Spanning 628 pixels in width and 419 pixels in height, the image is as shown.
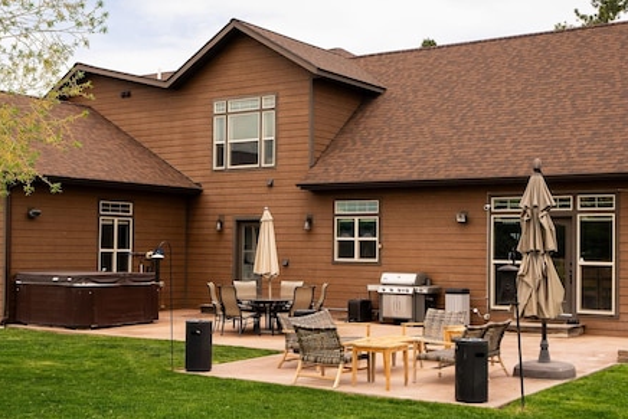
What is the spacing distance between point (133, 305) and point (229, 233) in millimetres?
3927

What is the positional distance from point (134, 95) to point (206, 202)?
358 centimetres

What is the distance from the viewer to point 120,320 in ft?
52.6

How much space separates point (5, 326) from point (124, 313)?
7.26 feet

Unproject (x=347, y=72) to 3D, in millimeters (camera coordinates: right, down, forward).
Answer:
(767, -3098, 19873)

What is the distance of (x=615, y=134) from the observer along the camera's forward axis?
1544 cm

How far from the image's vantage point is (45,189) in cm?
1689

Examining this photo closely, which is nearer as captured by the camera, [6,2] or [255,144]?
[6,2]

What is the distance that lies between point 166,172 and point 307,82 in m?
4.02

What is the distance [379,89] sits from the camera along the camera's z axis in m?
20.3

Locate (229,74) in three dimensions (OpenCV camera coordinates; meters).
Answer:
(-1.92, -3.08, 19.97)

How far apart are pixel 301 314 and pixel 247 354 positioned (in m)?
0.96

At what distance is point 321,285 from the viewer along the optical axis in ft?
59.8

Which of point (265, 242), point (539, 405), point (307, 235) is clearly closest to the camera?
point (539, 405)

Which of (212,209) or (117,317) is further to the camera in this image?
(212,209)

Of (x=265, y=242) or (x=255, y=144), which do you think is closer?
(x=265, y=242)

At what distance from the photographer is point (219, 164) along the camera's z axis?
20.1 m

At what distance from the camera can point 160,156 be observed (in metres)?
21.0

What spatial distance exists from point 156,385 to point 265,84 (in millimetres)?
10994

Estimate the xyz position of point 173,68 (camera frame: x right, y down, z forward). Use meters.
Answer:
(-4.01, -4.03, 25.11)

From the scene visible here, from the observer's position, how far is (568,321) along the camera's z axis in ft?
48.8

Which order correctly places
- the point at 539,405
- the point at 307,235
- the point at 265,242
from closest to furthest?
the point at 539,405 → the point at 265,242 → the point at 307,235

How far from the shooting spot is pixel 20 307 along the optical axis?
16269 millimetres
